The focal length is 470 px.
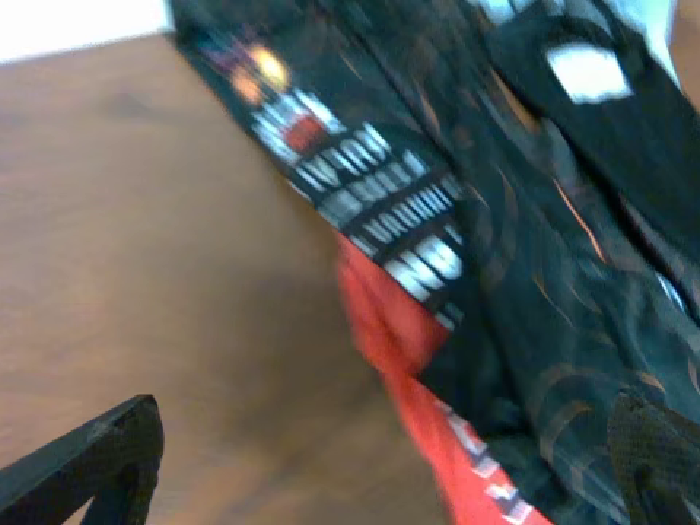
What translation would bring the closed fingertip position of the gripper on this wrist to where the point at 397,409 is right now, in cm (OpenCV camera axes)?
(1.6, 3.3, 12.3)

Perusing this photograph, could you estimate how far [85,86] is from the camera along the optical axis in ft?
1.061

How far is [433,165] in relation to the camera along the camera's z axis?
254mm

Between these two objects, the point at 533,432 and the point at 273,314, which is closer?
the point at 533,432

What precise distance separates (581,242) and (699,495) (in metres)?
0.159

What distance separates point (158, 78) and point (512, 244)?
266 mm

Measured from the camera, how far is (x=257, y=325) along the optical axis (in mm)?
238

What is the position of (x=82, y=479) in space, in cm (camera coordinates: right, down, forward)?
(-4.2, 3.4, 7.7)

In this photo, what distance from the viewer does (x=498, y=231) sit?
0.209 m

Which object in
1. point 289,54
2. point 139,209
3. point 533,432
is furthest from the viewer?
point 289,54

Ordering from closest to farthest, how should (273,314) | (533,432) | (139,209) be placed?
1. (533,432)
2. (273,314)
3. (139,209)

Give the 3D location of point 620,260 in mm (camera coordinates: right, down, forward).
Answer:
(132, -1, 222)

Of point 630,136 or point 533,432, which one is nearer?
point 533,432

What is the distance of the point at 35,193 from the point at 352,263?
0.187 metres

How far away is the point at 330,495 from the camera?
19.9cm

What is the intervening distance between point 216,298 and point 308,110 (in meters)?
0.127

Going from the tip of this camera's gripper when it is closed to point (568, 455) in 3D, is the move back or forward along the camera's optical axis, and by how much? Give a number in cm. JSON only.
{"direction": "forward", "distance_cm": 7.4}

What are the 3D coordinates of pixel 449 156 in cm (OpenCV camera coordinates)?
(5.4, -5.7, 25.1)

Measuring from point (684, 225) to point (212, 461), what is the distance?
262 millimetres

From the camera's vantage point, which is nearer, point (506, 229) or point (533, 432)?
point (533, 432)

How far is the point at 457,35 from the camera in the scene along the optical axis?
309mm

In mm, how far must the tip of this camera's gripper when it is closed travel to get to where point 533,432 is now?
110

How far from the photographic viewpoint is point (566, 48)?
0.316m

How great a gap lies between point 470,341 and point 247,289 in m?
0.117

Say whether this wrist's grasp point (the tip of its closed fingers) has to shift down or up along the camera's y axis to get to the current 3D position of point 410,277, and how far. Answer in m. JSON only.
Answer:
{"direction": "up", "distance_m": 0.027}

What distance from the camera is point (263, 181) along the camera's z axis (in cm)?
28.6

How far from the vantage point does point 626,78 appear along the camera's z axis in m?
0.302
